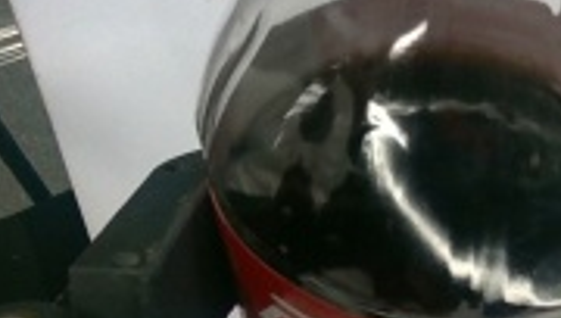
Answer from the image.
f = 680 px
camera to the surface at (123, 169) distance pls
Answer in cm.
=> About 25.4 cm from the camera.
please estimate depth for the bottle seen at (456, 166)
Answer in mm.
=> Approximately 68 mm.
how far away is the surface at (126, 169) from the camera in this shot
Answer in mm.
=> Somewhere near 254 mm.
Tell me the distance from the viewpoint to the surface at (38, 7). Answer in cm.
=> Close to 32.3 cm.
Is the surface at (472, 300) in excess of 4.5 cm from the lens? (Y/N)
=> Y
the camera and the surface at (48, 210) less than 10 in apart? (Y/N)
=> N
